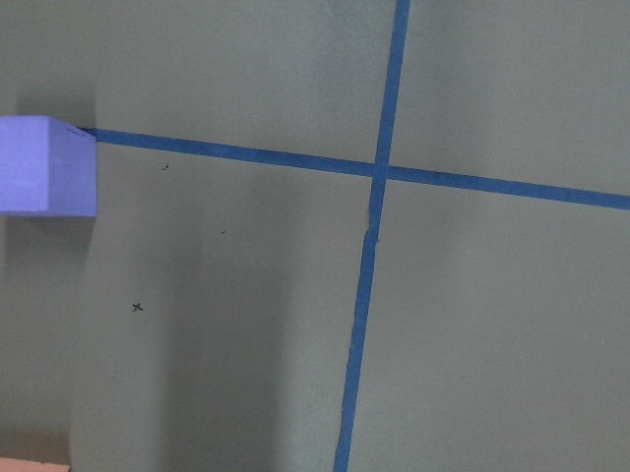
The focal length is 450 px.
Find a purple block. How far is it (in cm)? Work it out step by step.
Position in the image: (46, 154)
Edge pixels: (48, 117), (48, 215)
Apparent span = 215 - 117 = 98 px
Actual span ≈ 6.1 cm
Distance from the camera = focal length * actual span / apparent span = 450 * 6.1 / 98 = 28.0 cm
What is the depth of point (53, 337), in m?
0.340
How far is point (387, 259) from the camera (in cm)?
33.6
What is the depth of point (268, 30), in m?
0.340
